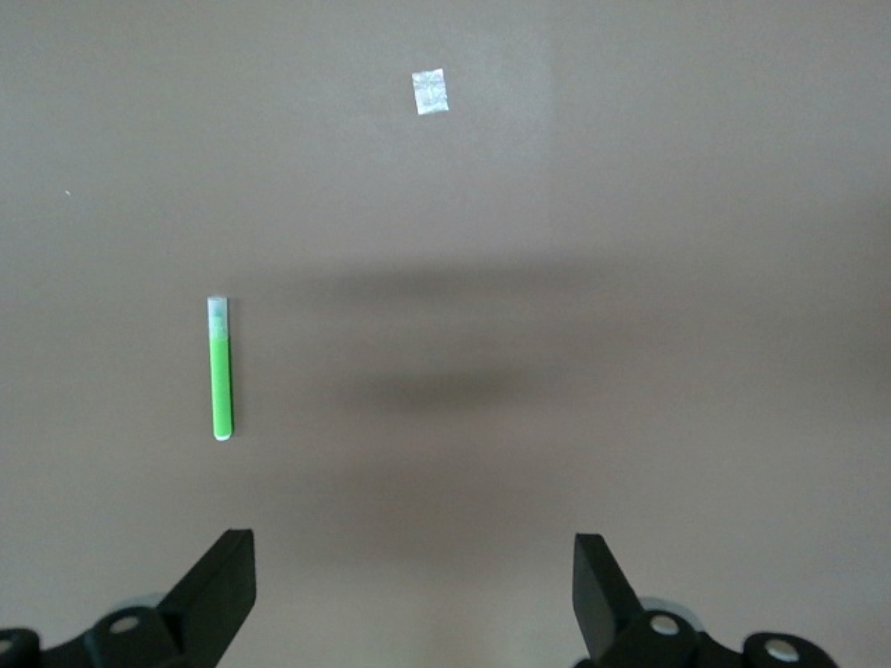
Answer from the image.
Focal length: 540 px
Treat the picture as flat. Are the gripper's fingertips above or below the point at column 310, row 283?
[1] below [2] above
[1]
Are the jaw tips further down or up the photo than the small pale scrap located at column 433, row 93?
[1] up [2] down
[2]
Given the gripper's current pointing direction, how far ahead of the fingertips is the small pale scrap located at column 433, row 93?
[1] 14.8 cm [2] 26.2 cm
[2]
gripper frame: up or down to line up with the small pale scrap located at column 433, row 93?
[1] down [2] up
[2]
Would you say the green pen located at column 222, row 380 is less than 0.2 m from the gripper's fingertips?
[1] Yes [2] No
[2]
